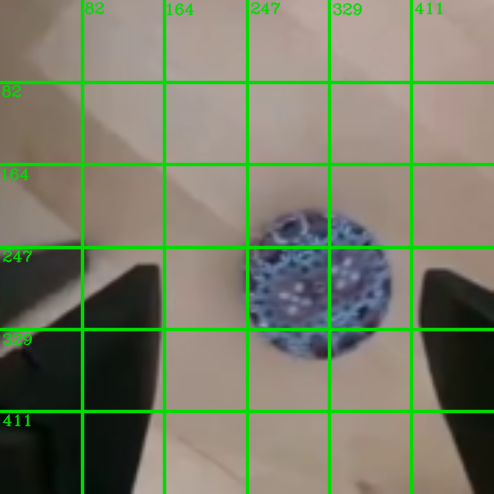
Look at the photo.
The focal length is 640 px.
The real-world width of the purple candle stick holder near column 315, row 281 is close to 2.4 inches.
